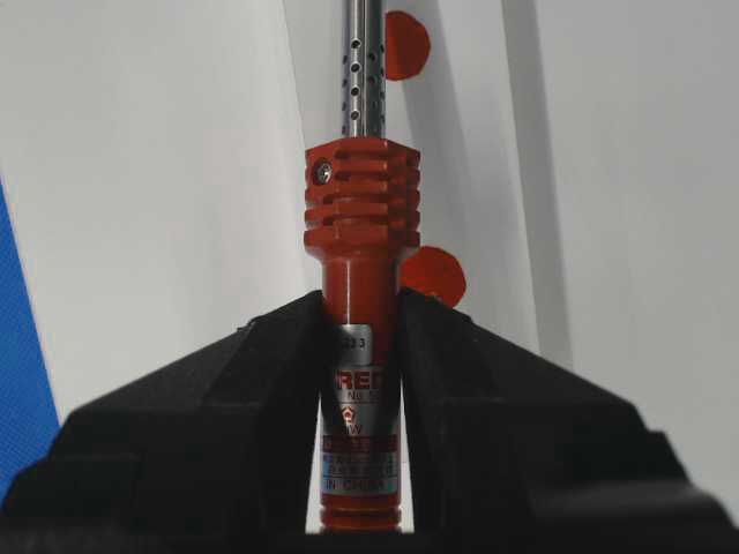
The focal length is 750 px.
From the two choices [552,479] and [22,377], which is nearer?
[552,479]

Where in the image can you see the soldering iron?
(360, 231)

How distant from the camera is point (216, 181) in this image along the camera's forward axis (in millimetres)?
210

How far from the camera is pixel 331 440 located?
146 mm

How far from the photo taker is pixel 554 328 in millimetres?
218

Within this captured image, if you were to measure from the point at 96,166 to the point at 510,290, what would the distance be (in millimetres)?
119

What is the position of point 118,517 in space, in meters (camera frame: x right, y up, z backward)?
(-0.022, -0.021, -0.067)

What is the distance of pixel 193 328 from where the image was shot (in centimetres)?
21.6

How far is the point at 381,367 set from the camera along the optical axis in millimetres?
148

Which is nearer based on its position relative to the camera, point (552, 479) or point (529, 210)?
point (552, 479)

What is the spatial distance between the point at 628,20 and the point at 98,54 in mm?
146

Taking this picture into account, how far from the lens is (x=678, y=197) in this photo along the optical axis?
21.4cm

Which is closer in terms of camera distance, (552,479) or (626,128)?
(552,479)

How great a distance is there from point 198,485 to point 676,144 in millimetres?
184

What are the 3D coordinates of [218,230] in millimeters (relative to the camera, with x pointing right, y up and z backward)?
(-41, 16, -212)

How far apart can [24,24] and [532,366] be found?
0.175m

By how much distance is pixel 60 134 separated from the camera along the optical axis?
20.8 centimetres

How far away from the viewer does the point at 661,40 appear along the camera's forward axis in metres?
0.208
